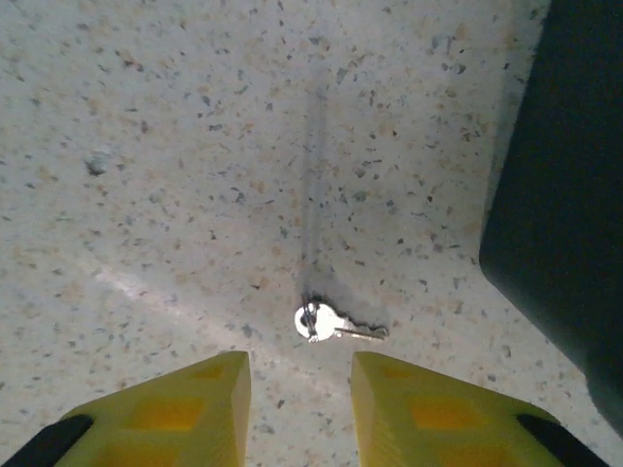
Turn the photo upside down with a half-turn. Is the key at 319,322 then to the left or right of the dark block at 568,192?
Right.
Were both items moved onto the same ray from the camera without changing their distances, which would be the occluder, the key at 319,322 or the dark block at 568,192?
The dark block.
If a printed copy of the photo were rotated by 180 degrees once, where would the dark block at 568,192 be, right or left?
Left.
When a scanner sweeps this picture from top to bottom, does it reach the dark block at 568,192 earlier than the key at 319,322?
Yes.
